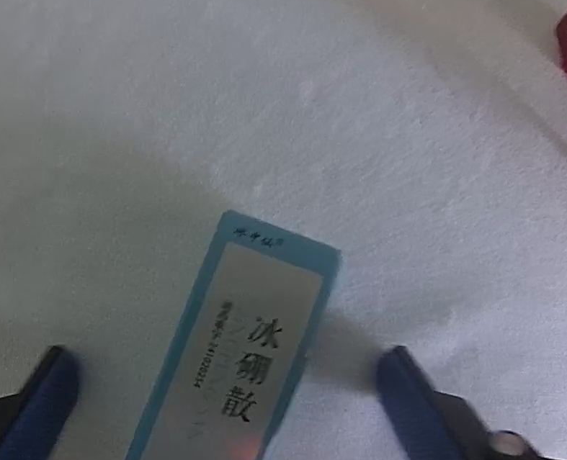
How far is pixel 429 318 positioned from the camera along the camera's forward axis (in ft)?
0.432

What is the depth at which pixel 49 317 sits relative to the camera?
118mm

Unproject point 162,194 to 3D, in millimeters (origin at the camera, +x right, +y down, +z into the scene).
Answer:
(-37, -11, 134)

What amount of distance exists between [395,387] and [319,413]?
2.8 cm

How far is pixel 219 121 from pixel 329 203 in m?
0.045

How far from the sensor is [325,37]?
15.2cm

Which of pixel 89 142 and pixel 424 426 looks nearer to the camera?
pixel 424 426

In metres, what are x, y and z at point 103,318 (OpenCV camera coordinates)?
(-0.052, 0.026, 0.121)

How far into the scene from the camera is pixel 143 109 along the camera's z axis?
0.463 ft

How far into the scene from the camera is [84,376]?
115mm

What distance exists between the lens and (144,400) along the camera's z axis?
0.383 ft

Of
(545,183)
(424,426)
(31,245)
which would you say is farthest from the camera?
(545,183)

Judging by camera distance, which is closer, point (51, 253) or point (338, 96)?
point (51, 253)

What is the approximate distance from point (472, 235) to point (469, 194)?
14 mm

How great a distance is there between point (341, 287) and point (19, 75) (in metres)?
0.137

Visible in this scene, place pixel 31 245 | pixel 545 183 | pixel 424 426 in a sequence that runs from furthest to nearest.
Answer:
pixel 545 183
pixel 31 245
pixel 424 426

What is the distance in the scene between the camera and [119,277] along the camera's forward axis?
0.412 feet

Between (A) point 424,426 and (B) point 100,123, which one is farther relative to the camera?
(B) point 100,123

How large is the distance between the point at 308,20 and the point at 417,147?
62 mm

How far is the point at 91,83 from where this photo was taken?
14.1 cm

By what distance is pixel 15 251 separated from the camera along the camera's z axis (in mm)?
122

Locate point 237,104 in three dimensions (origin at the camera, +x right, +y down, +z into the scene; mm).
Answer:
(-15, -42, 144)

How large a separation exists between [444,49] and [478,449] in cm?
13.9
